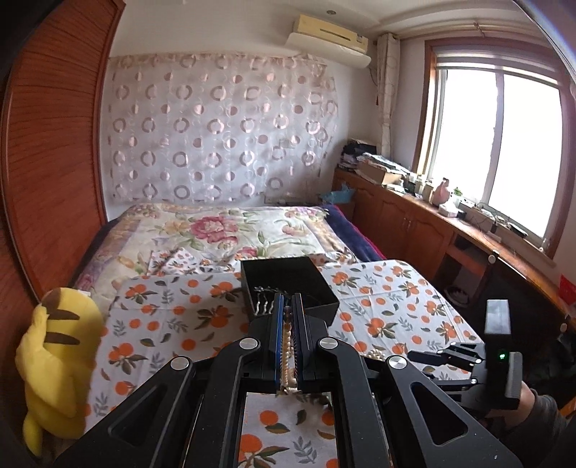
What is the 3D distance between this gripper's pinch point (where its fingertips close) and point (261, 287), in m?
0.257

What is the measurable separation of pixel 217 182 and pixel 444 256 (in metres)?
2.011

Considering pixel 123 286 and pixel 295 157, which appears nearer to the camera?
pixel 123 286

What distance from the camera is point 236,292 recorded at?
1.263 ft

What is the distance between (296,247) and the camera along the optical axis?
3.603 feet

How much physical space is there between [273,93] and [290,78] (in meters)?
0.236

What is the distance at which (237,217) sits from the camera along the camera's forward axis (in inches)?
51.58

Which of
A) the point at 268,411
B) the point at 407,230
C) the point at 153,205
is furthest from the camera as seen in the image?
the point at 407,230

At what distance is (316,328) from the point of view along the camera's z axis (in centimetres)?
9.1

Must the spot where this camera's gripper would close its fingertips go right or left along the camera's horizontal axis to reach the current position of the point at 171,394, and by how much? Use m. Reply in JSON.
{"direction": "left", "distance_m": 0.035}

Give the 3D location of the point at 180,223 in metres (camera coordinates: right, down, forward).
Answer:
(-0.620, -0.125, 1.168)

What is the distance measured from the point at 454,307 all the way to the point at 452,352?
146.2 centimetres

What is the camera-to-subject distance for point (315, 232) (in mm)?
1283

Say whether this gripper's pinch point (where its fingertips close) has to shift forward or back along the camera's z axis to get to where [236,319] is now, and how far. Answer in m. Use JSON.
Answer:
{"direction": "forward", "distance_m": 0.200}

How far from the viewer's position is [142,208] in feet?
3.843

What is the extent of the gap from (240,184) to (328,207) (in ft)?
3.135

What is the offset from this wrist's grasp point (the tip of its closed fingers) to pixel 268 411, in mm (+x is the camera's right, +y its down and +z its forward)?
(-23, 161, 76)

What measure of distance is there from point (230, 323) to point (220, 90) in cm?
202.7

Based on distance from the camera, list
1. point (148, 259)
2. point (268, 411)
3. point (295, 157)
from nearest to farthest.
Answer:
point (268, 411) < point (148, 259) < point (295, 157)

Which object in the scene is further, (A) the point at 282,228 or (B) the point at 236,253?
(A) the point at 282,228

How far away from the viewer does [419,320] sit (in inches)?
14.16

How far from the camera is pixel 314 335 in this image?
8.7 cm

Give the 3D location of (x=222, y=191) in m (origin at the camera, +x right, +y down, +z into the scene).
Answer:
(-0.643, -0.525, 2.071)

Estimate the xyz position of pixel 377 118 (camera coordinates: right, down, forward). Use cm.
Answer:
(96.8, -136.7, 198.1)

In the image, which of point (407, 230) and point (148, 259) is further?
point (407, 230)

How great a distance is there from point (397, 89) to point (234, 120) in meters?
1.706

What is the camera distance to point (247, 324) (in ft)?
1.062
